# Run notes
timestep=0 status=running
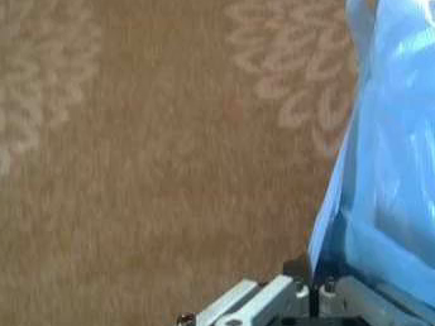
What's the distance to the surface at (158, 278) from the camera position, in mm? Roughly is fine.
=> 397 millimeters
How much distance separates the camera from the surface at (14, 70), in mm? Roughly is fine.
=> 565 millimeters
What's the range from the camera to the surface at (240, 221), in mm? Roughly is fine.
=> 419 millimeters
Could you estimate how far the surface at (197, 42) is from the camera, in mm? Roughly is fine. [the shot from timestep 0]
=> 570 millimeters
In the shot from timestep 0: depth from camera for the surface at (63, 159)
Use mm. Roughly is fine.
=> 480 millimeters
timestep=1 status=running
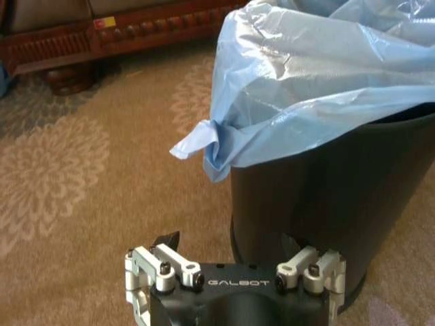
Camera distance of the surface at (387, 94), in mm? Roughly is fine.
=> 152 millimeters
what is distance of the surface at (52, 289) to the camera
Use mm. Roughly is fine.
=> 373 millimeters
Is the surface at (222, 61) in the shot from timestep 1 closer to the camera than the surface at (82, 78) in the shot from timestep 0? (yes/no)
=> Yes
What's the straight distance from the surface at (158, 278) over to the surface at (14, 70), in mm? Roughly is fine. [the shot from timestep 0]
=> 310 millimeters
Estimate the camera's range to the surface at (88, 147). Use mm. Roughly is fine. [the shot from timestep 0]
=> 487 millimeters
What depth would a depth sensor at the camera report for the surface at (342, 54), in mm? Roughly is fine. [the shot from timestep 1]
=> 184 millimeters
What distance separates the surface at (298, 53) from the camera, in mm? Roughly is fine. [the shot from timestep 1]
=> 189 millimeters
